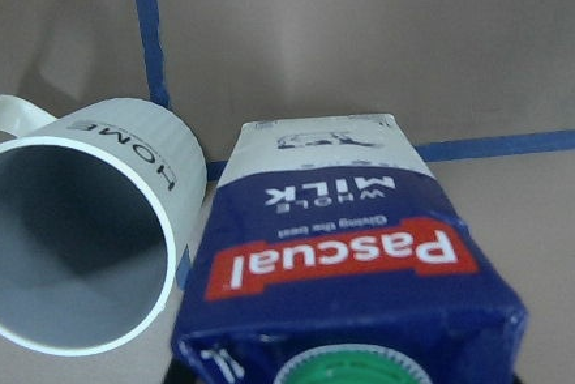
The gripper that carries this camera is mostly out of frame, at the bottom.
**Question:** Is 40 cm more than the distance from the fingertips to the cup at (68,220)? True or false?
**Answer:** true

